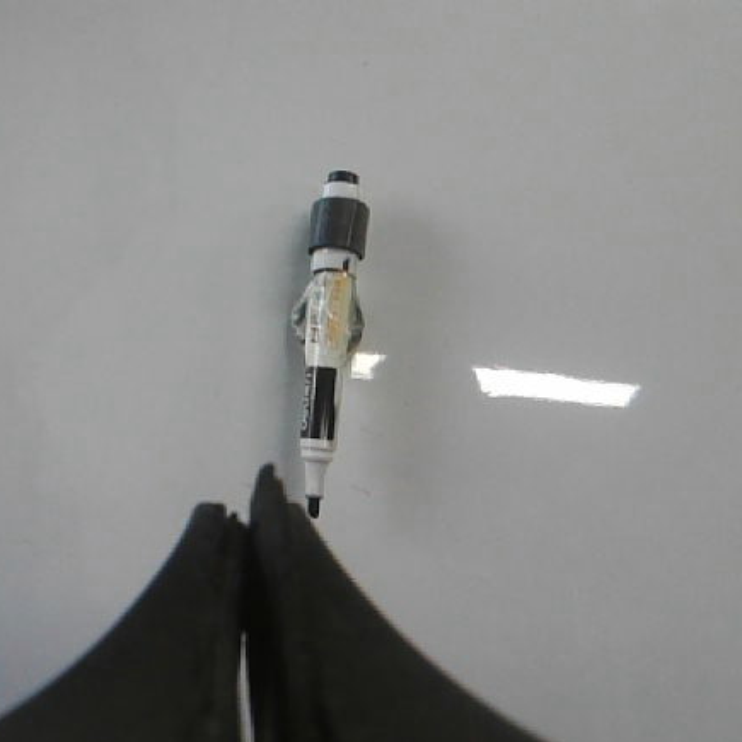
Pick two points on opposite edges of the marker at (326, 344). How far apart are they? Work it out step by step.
Physical size ~ 13.5 cm
Edge pixels: (319, 506), (335, 172)
Apparent size = sqrt((335 - 319)**2 + (506 - 172)**2) = 334 px
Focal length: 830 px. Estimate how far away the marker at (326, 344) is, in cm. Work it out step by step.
Depth = focal length * physical size / apparent size = 830 * 13.5 / 334 = 33.5 cm
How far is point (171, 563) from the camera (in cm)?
10.6
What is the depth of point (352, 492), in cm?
35.4
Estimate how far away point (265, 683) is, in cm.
10.3
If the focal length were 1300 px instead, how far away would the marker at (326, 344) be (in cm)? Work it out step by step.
Depth = focal length * physical size / apparent size = 1300 * 13.5 / 334 = 52.5 cm
